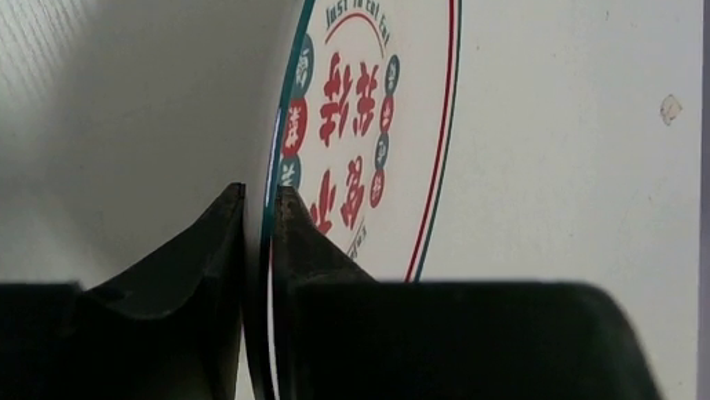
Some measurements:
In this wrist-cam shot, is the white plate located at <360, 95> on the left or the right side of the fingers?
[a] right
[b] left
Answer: [a] right
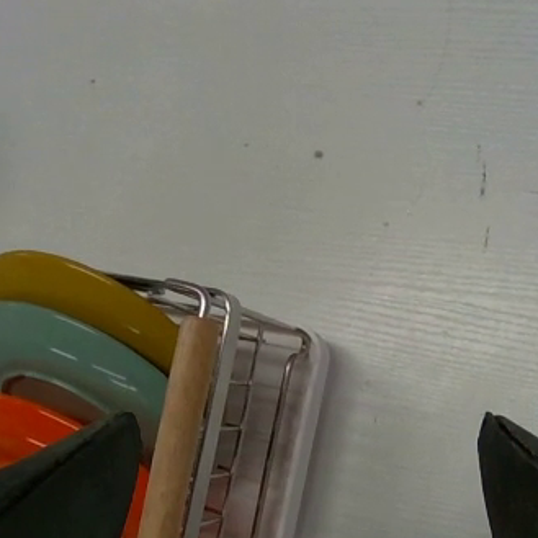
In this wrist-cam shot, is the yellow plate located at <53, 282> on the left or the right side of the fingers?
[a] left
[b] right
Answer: [a] left
